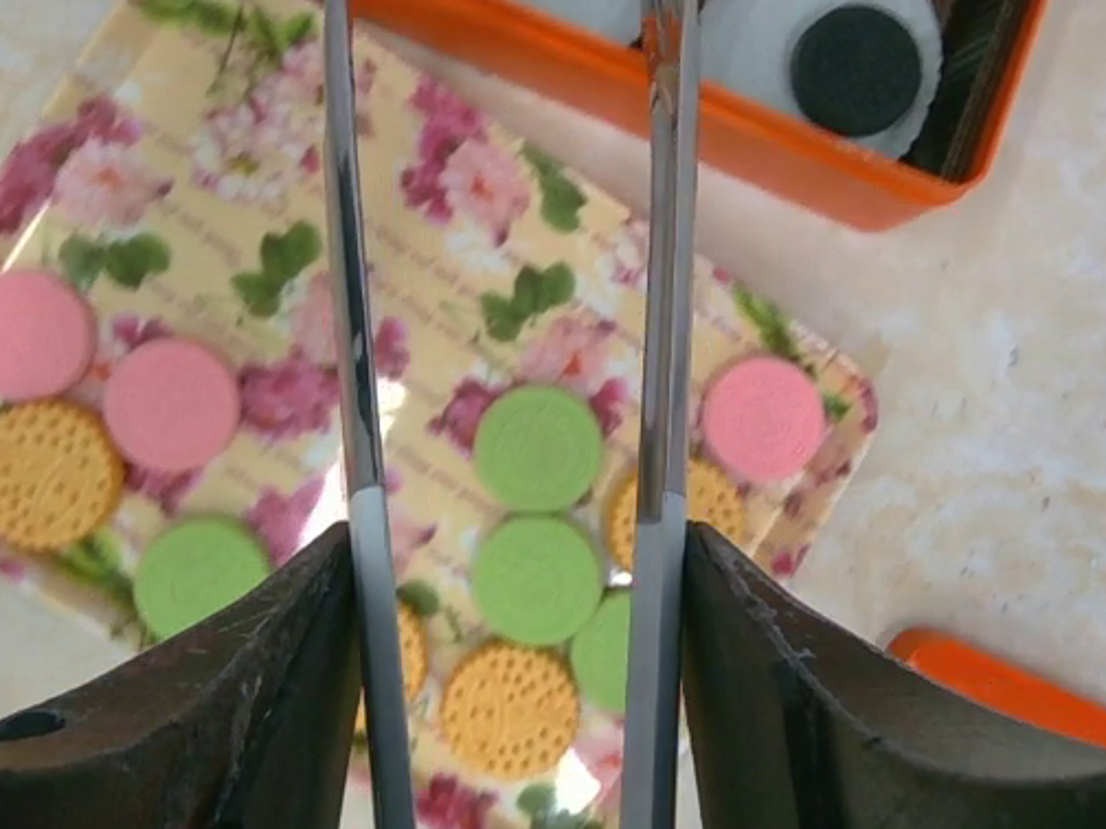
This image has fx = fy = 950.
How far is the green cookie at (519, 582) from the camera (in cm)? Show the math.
Real size ≈ 4.4 cm
Edge pixels: (472, 582), (602, 582)
Size in pixels = 602 - 472 = 130 px
Depth = focal length × real size / size in pixels = 950 × 4.4 / 130 = 32.2 cm
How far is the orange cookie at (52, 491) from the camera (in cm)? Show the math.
Real size ≈ 4.9 cm
Edge pixels: (5, 409), (78, 537)
Size in pixels = √((78 - 5)² + (537 - 409)²) = 147 px
Depth = focal length × real size / size in pixels = 950 × 4.9 / 147 = 31.7 cm
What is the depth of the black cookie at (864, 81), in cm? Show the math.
Real size ≈ 4.5 cm
Edge pixels: (810, 27), (900, 117)
Size in pixels = √((900 - 810)² + (117 - 27)²) = 127 px
Depth = focal length × real size / size in pixels = 950 × 4.5 / 127 = 33.7 cm
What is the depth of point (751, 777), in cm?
9.5
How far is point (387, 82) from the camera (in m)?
0.33
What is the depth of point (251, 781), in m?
0.08
